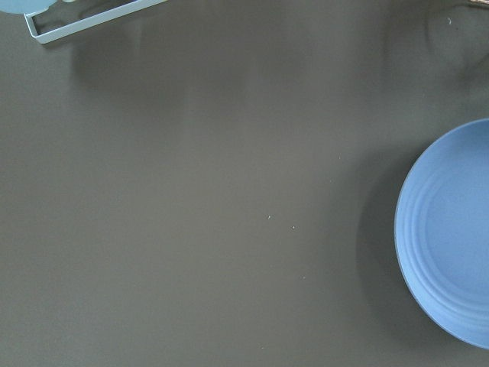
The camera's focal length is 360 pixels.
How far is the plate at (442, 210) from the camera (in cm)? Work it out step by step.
Physical span ≈ 18.5 cm
Edge pixels: (441, 137), (441, 327)
Span in the image = 327 - 137 = 190 px
Depth = focal length × physical span / span in the image = 360 × 18.5 / 190 = 35.1 cm
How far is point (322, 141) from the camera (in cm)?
37.0
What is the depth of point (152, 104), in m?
0.366
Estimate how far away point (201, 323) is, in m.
0.356
